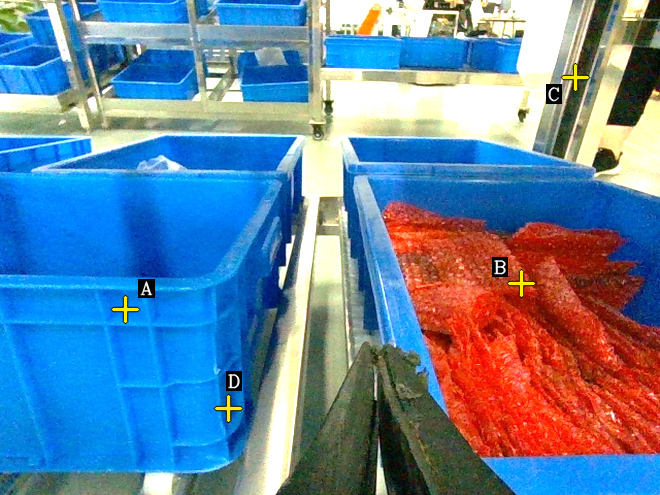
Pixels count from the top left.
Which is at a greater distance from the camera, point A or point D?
point D
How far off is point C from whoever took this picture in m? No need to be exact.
0.77
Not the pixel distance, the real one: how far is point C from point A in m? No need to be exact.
0.86
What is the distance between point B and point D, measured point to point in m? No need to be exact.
0.32
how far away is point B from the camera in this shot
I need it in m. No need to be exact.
0.44
